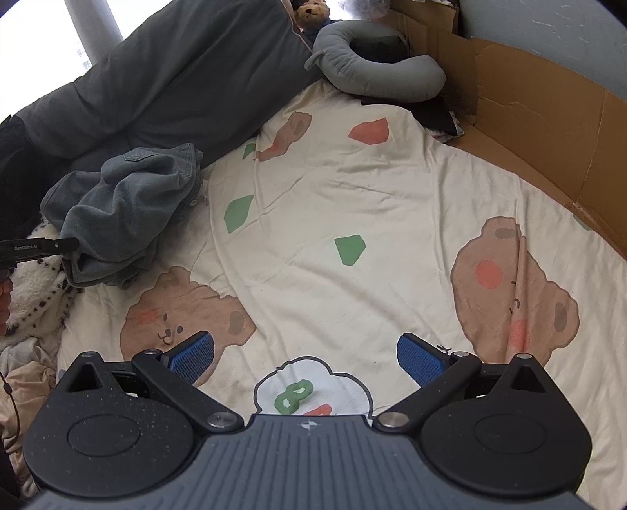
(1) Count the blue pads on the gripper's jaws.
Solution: There are two blue pads on the gripper's jaws.
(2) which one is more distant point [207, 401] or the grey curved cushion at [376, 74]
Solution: the grey curved cushion at [376, 74]
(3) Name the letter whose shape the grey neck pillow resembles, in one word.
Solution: U
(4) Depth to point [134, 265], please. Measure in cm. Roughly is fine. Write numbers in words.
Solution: forty-six centimetres
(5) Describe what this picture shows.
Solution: A black gripper with blue pads is held over a cream sheet printed with brown bears, with a crumpled blue-grey garment, a dark grey pillow, a grey neck pillow and cardboard around it.
